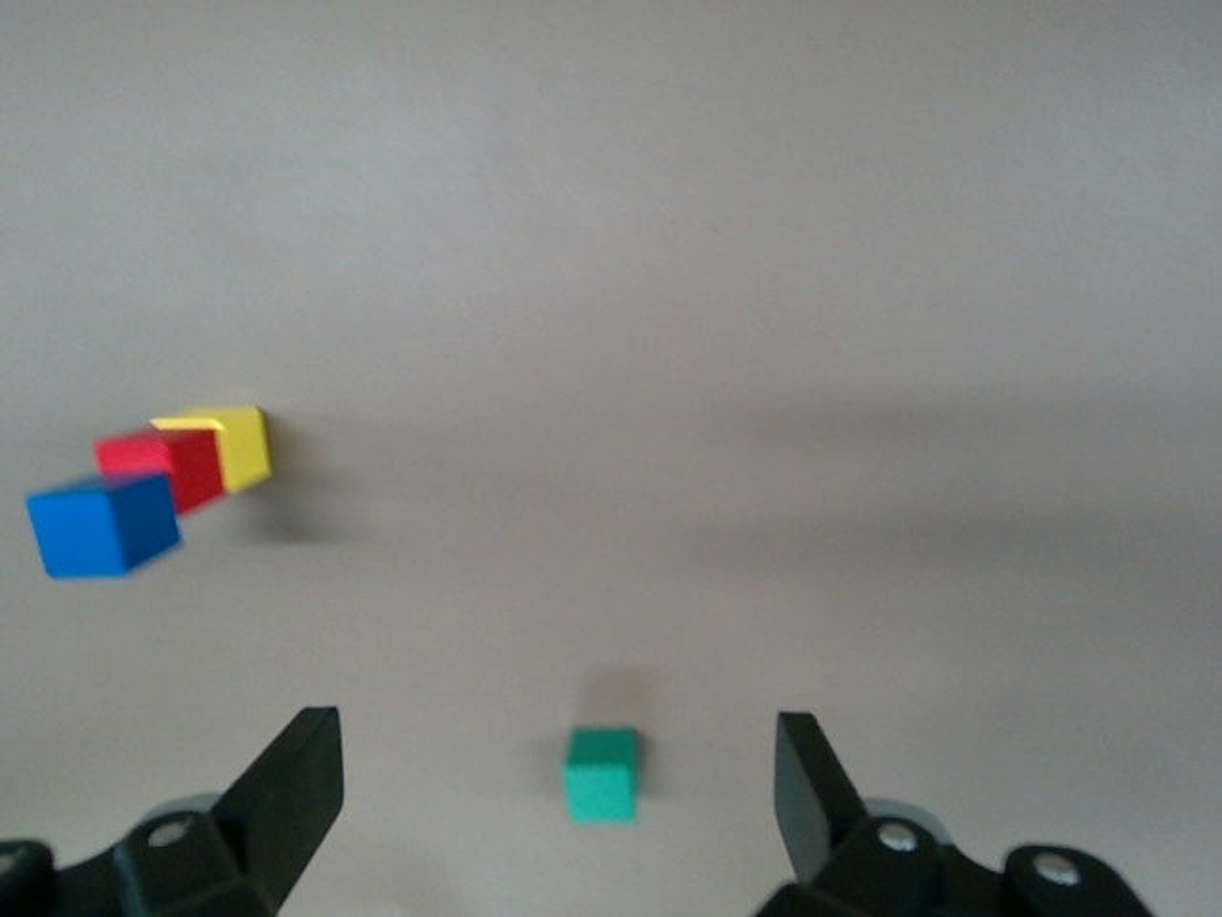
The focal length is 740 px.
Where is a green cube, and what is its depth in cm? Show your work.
Location: (602, 772)
Edge pixels: (564, 775), (640, 775)
Size in pixels = 640 - 564 = 76 px
Actual size ≈ 5.6 cm
Distance = focal length × actual size / size in pixels = 740 × 5.6 / 76 = 54.5 cm
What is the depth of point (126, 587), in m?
0.584
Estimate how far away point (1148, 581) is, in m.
0.505
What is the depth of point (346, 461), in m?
0.539
